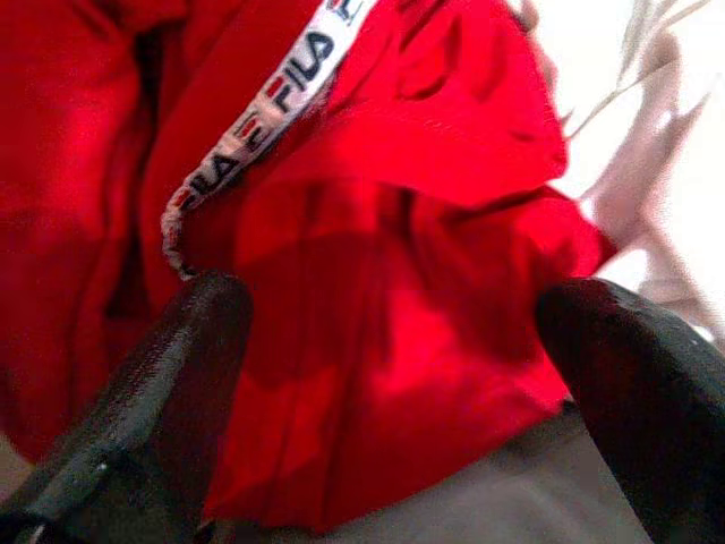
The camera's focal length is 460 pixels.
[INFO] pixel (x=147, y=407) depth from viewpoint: 6.1 cm.
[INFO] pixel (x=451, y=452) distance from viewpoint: 13.8 cm.
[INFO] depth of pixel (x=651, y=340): 7.2 cm.
